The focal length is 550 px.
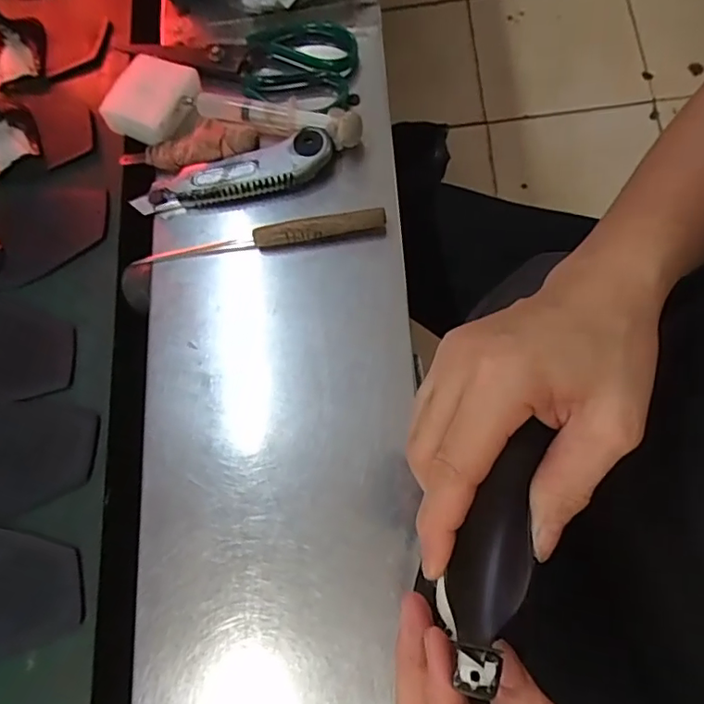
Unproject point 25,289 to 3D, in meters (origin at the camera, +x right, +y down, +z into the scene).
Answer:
(-0.277, -0.053, 0.466)

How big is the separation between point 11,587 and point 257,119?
400mm

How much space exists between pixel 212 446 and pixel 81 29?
1.492ft

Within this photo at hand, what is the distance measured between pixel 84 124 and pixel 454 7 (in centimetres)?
137.7

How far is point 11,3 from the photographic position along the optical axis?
0.574 meters

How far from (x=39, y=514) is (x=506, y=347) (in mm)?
376

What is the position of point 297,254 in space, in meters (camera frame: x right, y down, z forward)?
(-0.042, -0.075, 0.423)

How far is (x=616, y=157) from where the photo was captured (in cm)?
133.5

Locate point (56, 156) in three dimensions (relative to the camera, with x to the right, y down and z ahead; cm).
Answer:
(-27.2, -18.0, 50.5)

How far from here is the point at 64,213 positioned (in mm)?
483

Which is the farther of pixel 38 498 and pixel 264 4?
pixel 264 4

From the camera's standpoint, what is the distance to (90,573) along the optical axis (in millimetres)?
389

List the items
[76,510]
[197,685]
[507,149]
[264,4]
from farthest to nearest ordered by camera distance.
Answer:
[507,149] > [264,4] > [76,510] > [197,685]

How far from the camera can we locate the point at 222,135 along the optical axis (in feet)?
1.421

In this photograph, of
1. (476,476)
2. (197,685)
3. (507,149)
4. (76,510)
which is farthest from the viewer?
(507,149)

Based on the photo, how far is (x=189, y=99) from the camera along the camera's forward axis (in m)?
0.461

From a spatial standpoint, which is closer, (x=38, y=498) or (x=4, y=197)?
(x=38, y=498)

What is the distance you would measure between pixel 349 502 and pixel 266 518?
0.057 m

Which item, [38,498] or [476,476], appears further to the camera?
[38,498]

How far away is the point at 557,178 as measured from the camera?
53.68 inches

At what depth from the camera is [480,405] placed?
0.690ft

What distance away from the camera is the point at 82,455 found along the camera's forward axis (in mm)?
419

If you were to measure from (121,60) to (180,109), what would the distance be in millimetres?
121
